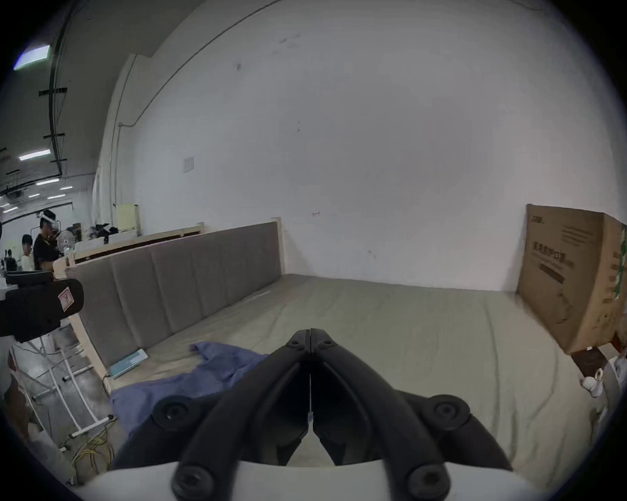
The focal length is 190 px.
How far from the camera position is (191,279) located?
2.219 feet

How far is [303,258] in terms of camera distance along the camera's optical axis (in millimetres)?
1251

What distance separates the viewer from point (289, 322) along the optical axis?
709 mm

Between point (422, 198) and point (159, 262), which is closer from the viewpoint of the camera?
point (159, 262)

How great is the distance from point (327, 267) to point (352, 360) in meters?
1.118

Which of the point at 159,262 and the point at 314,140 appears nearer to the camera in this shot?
the point at 159,262

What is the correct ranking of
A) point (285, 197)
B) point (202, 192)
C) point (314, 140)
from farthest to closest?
point (202, 192), point (285, 197), point (314, 140)

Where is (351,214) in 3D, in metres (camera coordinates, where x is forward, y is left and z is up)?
(1.060, -0.209, 0.199)

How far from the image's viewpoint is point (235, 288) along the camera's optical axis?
0.899m

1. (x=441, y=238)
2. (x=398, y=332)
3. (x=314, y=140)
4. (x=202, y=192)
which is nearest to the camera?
(x=398, y=332)

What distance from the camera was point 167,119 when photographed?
1693 mm

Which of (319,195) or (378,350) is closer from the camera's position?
(378,350)

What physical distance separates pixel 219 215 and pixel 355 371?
1696 mm

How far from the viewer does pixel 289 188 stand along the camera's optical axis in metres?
1.187

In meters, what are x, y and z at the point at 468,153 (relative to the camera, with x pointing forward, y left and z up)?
(0.701, -0.785, 0.491)

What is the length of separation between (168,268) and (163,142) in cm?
239.2

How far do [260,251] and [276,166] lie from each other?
57.1 cm

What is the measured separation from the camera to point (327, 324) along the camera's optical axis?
2.264ft

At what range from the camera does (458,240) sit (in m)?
0.830

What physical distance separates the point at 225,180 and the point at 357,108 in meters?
1.112

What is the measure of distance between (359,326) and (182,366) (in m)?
0.616

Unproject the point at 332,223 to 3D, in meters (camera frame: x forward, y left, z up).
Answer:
(1.118, -0.112, 0.156)

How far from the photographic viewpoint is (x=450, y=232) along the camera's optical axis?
2.770 ft
